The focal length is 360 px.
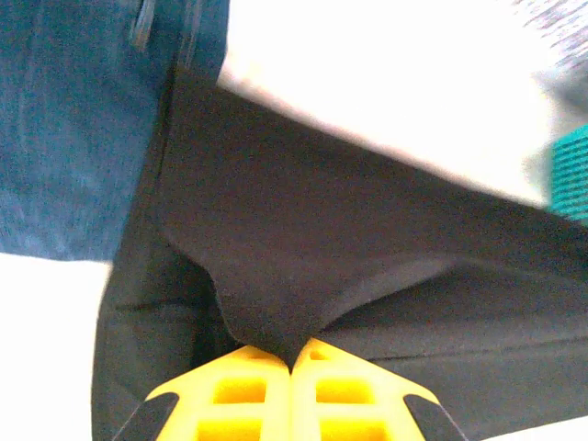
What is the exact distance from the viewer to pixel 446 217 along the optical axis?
0.348m

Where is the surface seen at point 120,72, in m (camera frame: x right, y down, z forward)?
(-0.102, -0.092, 0.218)

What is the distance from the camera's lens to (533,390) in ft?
0.963

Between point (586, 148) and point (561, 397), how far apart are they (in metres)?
0.326

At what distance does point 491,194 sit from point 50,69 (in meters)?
0.421

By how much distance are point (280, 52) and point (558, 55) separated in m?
0.399

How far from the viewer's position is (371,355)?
0.725 ft

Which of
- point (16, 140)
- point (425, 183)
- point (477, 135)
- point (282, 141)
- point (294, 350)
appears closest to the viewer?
point (294, 350)

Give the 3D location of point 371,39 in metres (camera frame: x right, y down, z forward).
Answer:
(0.085, -0.187, 0.365)

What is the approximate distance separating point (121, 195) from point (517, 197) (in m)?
0.460

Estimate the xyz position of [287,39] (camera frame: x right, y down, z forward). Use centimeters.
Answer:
(-0.1, -16.4, 31.9)

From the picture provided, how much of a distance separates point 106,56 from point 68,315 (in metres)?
0.161

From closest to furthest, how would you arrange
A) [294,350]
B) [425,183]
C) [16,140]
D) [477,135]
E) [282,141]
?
1. [294,350]
2. [16,140]
3. [282,141]
4. [425,183]
5. [477,135]

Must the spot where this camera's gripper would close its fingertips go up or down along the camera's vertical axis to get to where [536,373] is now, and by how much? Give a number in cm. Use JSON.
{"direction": "down", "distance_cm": 8.8}

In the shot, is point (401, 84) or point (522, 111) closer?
point (401, 84)

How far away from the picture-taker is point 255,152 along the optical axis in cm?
27.9

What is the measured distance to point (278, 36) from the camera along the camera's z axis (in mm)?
315

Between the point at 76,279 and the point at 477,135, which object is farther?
the point at 477,135

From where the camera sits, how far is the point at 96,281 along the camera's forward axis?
0.235 metres

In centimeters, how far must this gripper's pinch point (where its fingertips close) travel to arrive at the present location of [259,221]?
16.6

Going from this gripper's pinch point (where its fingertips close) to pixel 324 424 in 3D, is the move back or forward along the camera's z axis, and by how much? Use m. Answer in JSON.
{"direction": "back", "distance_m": 0.036}

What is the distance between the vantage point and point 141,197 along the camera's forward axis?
230mm

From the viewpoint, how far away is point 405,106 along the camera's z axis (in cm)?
38.0

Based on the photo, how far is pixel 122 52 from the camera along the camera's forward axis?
0.706 feet

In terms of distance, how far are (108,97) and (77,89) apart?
0.017 m

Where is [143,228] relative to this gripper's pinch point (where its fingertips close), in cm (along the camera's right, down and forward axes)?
(-9.3, -3.1, 13.6)

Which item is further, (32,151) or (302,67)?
(302,67)
